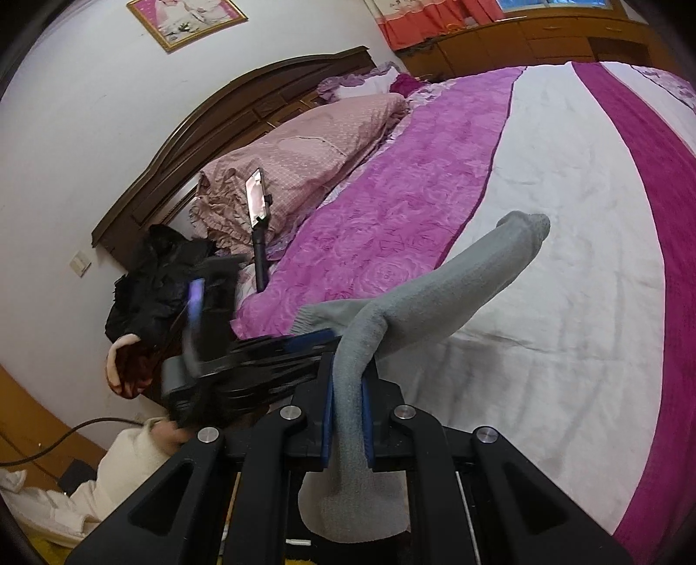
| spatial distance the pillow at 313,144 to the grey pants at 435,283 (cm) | 74 |
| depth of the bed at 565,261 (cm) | 21 |
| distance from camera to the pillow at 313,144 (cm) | 71 |
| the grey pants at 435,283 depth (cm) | 12 |
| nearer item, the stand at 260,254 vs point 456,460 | point 456,460 |
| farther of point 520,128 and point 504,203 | point 520,128 |
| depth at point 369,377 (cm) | 10 |
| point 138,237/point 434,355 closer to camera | point 434,355 |
